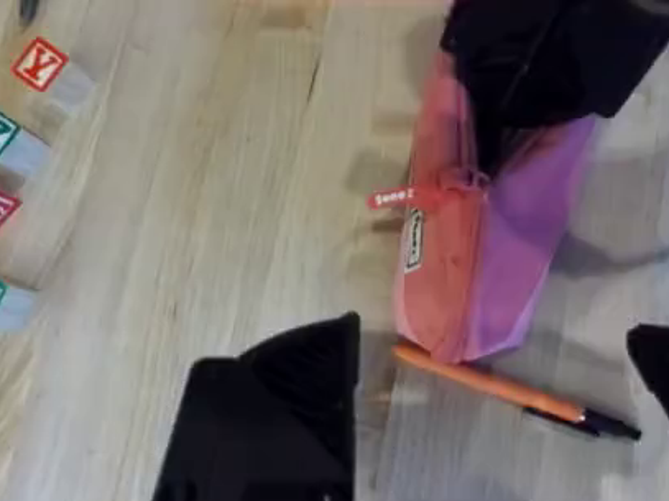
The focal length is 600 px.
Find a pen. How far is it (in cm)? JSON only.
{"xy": [538, 403], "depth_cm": 34.1}
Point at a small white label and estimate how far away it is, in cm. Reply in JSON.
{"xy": [415, 248], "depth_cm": 31.4}
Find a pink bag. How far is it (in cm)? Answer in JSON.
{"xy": [484, 230], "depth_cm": 28.7}
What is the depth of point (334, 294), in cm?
37.2
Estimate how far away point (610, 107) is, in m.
0.278
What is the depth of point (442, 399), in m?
0.355
